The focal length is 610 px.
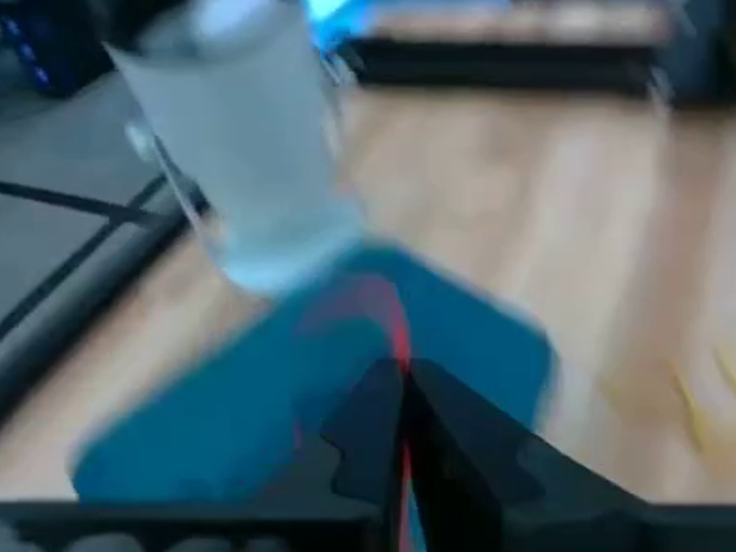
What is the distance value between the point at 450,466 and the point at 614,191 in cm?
38.0

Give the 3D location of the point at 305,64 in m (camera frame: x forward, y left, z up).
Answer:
(0.311, 0.032, 0.107)

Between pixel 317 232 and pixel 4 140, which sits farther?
pixel 4 140

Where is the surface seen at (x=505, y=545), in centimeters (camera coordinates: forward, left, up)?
(6.0, -1.4, -2.7)

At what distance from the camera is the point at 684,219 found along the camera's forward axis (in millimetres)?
381

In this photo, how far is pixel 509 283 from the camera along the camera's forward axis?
1.223 ft

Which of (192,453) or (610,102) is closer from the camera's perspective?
(192,453)

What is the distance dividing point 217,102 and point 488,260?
0.629 feet

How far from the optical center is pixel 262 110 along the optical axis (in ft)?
1.02

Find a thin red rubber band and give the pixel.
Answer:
(392, 328)

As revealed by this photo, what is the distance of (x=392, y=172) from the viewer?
48.5cm

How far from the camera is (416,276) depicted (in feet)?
1.03

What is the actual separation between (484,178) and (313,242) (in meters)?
0.14

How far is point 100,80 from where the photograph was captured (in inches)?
125.10

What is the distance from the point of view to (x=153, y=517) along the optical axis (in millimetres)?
35

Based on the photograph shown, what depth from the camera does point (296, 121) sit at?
1.083 feet

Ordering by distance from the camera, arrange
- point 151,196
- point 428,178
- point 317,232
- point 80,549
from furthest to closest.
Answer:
1. point 151,196
2. point 428,178
3. point 317,232
4. point 80,549

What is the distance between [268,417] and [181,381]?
56 millimetres
